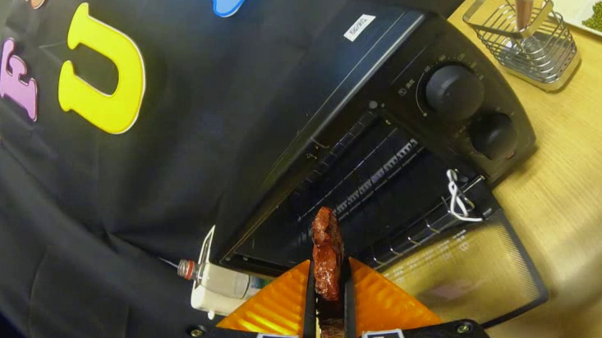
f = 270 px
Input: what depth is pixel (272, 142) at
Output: 10 in
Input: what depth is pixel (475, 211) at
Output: 8 in
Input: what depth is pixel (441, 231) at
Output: 8 in
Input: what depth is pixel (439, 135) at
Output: 7 in
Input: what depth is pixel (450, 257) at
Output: 8 in
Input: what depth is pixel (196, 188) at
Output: 26 in
